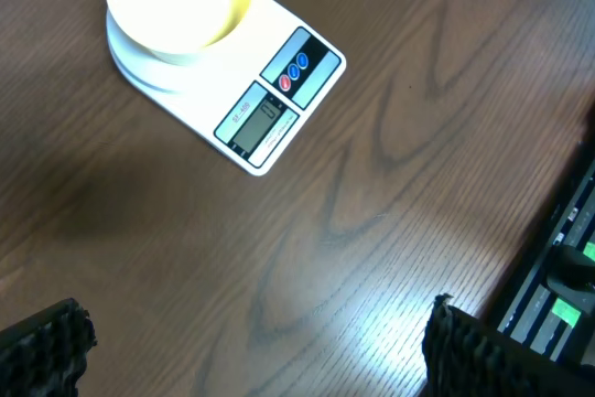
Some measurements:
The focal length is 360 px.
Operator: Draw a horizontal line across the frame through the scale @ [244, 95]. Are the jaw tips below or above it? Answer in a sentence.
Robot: The jaw tips appear below the scale @ [244, 95] in the frame.
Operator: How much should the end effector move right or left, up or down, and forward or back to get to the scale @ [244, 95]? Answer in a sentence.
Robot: You'd move 0.016 meters left, 0.011 meters up and 0.277 meters forward.
